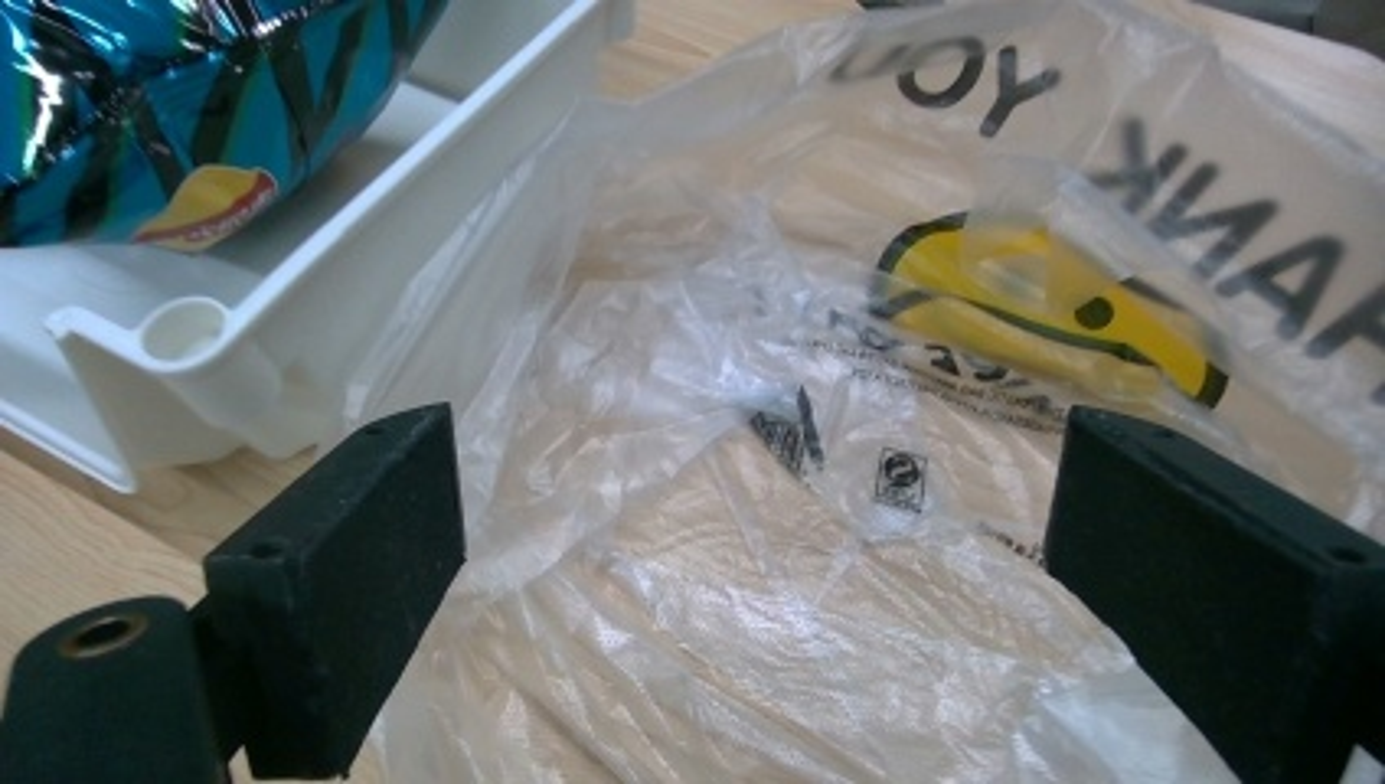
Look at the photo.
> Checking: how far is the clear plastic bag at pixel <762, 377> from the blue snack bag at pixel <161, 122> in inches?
7.0
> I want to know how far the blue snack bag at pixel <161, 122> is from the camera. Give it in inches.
6.9
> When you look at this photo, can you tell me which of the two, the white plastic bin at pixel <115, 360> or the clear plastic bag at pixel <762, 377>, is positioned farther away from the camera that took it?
clear plastic bag
